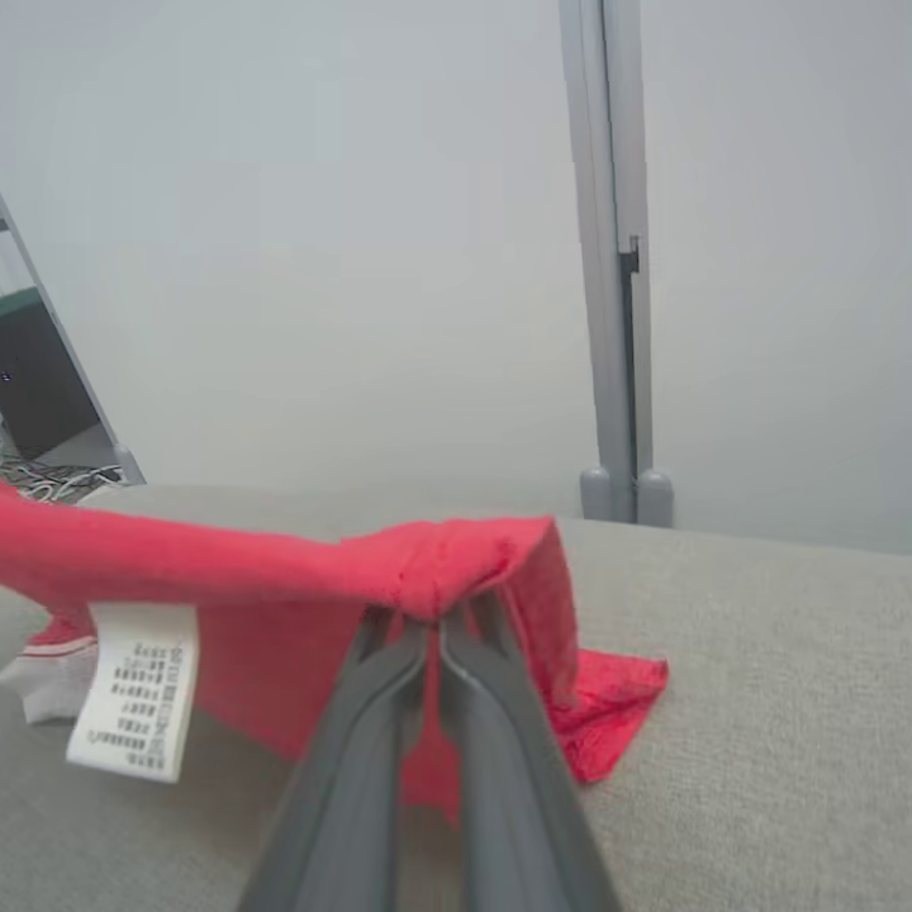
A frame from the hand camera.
relative to the white label, is the red garment seen at (x=204, y=561) down or up in the photo
Answer: up
Camera stays still; the red garment seen at (x=204, y=561) moves. Right or left to be horizontally centred?
Answer: right
